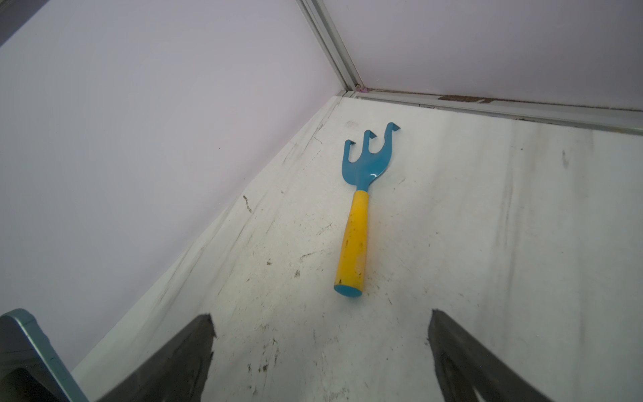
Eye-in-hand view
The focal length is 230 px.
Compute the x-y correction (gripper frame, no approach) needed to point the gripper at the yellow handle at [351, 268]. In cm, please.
right 2.9 centimetres, then down 5.4 centimetres
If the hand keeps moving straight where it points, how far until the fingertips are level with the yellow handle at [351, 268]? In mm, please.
88 millimetres
